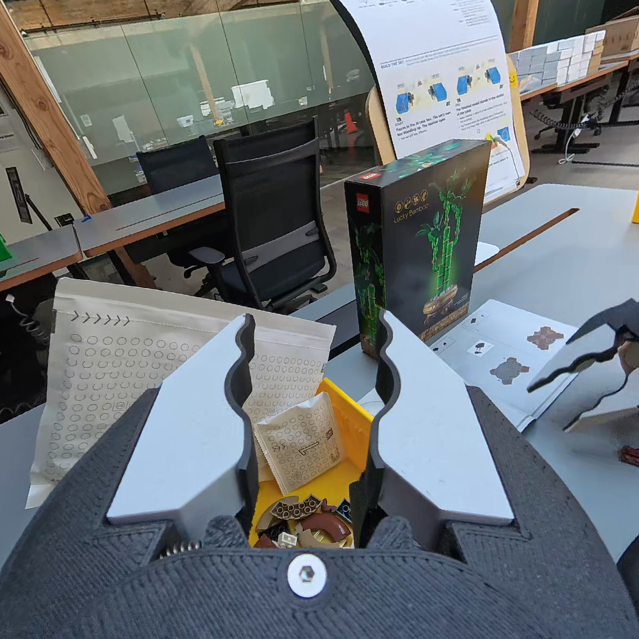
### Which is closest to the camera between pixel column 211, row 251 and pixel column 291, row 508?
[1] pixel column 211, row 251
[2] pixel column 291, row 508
2

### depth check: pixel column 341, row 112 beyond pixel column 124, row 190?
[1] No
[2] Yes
2

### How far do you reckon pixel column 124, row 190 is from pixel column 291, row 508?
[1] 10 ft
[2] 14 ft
2

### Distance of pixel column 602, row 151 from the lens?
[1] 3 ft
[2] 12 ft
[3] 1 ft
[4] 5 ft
2

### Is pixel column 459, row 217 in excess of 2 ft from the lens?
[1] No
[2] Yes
1

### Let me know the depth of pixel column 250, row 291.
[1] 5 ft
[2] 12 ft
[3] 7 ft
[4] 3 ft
1

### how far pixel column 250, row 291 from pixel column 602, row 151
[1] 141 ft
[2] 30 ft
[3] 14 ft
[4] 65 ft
3

